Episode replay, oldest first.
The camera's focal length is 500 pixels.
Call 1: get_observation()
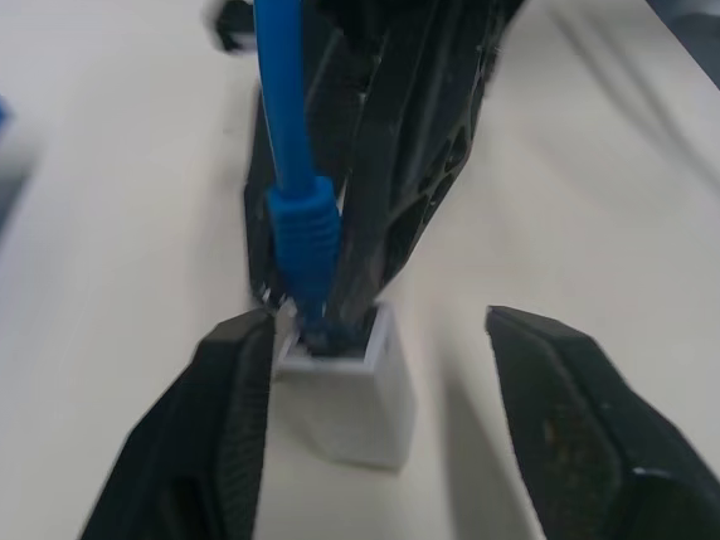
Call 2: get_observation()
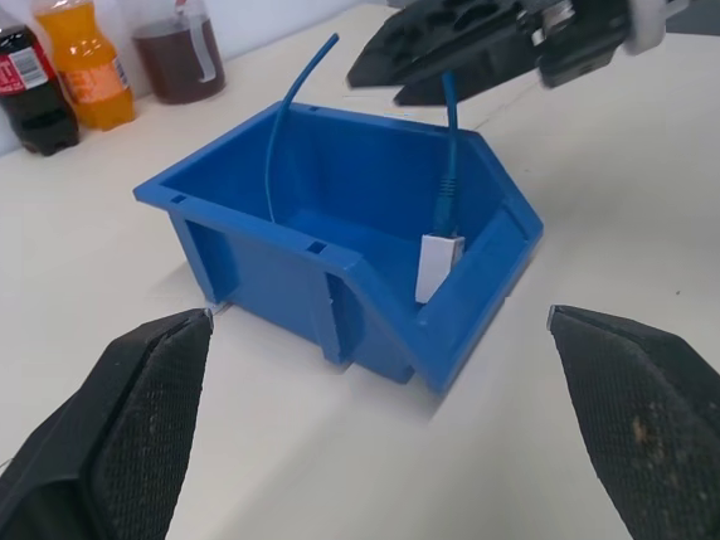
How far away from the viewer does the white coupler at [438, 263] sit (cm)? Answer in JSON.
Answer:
{"value_cm": 27.8}
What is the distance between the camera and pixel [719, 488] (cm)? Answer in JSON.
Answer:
{"value_cm": 5.9}
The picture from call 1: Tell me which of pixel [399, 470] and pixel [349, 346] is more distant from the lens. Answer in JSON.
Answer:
{"value": "pixel [399, 470]"}
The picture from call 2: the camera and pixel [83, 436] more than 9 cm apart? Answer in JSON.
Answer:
{"value": false}
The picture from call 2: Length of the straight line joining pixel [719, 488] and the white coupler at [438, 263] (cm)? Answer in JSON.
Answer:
{"value_cm": 22.1}
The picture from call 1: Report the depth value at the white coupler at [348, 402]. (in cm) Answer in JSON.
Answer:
{"value_cm": 9.4}
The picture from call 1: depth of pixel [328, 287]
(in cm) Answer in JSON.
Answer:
{"value_cm": 8.0}
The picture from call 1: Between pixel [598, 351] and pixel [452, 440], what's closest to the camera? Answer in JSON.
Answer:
{"value": "pixel [598, 351]"}
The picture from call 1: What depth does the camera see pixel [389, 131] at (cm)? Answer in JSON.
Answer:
{"value_cm": 8.1}
